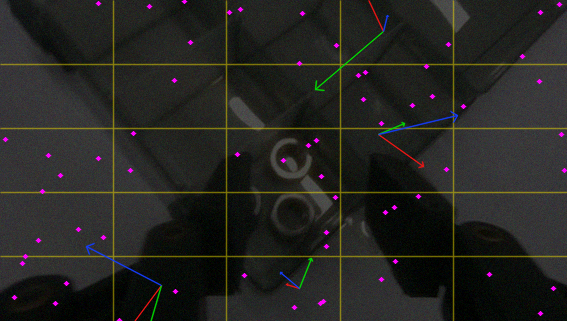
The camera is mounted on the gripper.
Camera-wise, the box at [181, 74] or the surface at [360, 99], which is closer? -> the box at [181, 74]
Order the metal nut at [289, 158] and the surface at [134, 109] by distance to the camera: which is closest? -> the surface at [134, 109]
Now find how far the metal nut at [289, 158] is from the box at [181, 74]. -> 0.067 m
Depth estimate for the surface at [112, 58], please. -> 0.169 m
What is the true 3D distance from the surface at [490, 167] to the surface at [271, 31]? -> 0.146 m
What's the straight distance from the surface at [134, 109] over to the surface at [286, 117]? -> 0.068 m
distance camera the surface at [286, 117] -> 0.135 m
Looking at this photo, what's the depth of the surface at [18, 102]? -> 0.160 m
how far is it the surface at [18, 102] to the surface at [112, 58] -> 0.051 m
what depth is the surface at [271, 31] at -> 0.173 m
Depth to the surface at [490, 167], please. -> 0.184 m
